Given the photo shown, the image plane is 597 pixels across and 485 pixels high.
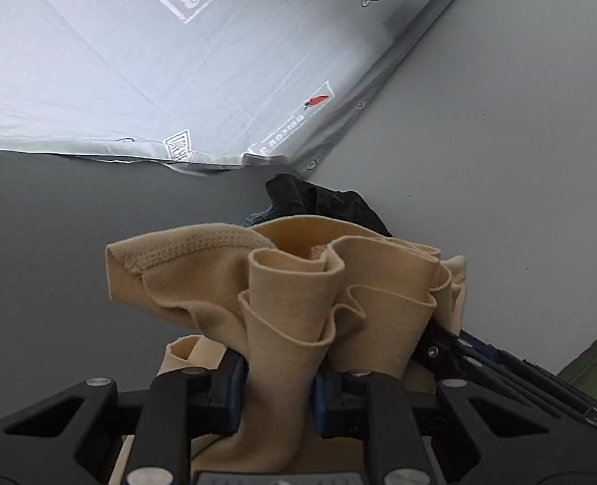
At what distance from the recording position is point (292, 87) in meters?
0.75

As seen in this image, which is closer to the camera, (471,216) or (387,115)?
(471,216)

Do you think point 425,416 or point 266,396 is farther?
point 266,396

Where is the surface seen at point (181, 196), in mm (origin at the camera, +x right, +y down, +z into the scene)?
(-193, -77, 699)

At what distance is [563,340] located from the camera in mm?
701

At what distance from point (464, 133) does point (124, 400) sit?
850 mm

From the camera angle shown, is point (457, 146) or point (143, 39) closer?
point (143, 39)

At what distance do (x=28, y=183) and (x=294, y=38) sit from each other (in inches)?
17.20

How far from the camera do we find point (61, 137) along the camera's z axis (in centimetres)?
51.3

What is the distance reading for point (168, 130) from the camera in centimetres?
63.0

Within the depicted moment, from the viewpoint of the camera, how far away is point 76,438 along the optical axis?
0.217ft

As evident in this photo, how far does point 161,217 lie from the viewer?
24.21 inches

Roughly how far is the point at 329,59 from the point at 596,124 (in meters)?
0.53

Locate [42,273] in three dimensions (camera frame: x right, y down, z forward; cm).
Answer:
(-26.0, 3.1, 38.8)

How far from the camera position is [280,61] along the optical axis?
0.65 meters

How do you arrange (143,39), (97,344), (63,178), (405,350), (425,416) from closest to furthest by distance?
1. (425,416)
2. (405,350)
3. (97,344)
4. (143,39)
5. (63,178)

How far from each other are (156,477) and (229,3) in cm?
52.9

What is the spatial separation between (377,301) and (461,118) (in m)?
0.77

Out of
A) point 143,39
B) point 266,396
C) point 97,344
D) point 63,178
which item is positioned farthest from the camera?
point 63,178

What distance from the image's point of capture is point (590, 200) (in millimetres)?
677

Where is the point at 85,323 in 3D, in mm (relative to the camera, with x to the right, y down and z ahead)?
(-209, 80, 387)

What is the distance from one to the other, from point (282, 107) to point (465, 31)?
431 millimetres

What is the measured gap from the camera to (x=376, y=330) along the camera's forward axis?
15.1 cm
